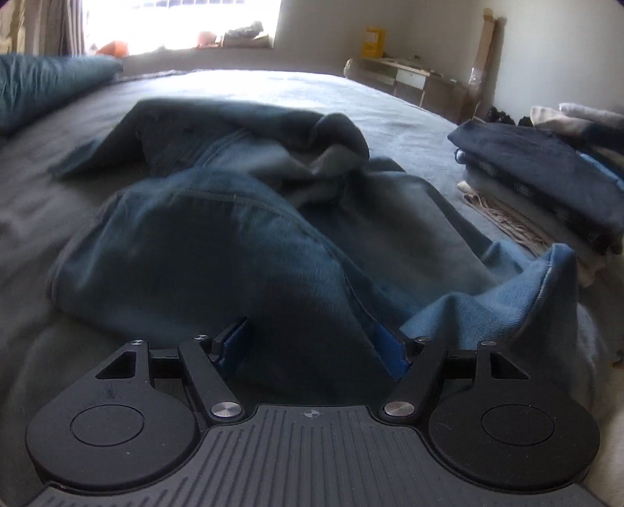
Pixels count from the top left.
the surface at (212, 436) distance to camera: 0.050 m
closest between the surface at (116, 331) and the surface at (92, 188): the surface at (116, 331)
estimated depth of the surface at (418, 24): 1.709 m
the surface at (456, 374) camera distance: 0.085 m
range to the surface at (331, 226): 0.219 m
